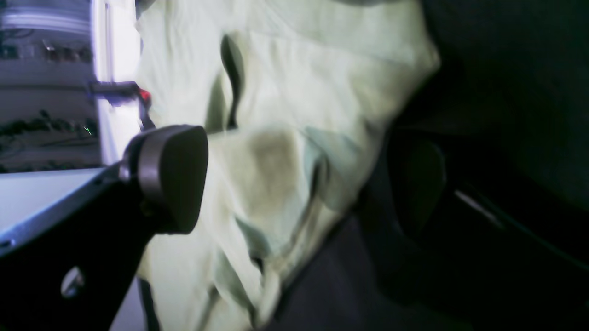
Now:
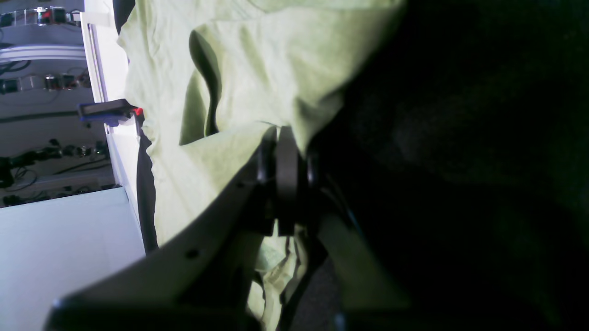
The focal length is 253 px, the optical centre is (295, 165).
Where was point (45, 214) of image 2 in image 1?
[26, 187]
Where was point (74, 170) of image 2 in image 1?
[60, 145]
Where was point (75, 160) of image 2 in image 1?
[62, 134]
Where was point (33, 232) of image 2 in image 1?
[12, 204]
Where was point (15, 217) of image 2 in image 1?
out of view
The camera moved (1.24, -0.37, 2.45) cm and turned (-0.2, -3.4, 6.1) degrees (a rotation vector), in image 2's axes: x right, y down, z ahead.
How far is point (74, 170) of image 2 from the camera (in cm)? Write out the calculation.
Match in image 1: (60, 145)
Lens distortion: small
Corrected for the turn = (60, 145) rotated by (0.2, 3.4, -6.1) degrees = (86, 168)
Parallax in x = 86 − 74 = 12 px
Pixels from centre = 86 − 295 = -209 px
Depth = (focal length × move right − pixels from centre × move ahead) ÷ parallax = (253 × 1.24 − (-209) × 2.45) ÷ 12 = (313.72 − (-512.05)) ÷ 12 = 825.77 ÷ 12 = 68.8 cm
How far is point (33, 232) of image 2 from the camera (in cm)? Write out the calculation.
Match in image 1: (12, 204)
Lens distortion: too large to triangulate
Depth by eye ≈ 60.1 cm
